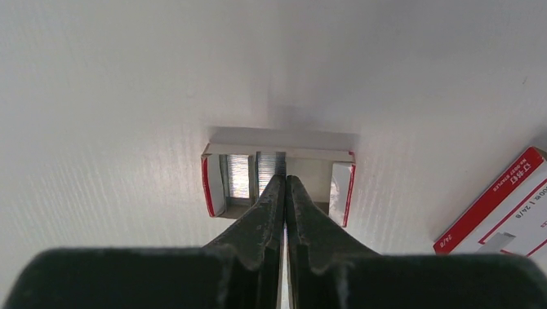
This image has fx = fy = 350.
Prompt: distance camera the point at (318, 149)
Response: approx. 158 mm

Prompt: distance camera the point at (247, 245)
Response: approx. 78 mm

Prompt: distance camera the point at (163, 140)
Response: approx. 167 mm

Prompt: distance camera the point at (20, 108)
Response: approx. 169 mm

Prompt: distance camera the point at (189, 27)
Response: approx. 137 mm

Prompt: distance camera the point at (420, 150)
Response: approx. 151 mm

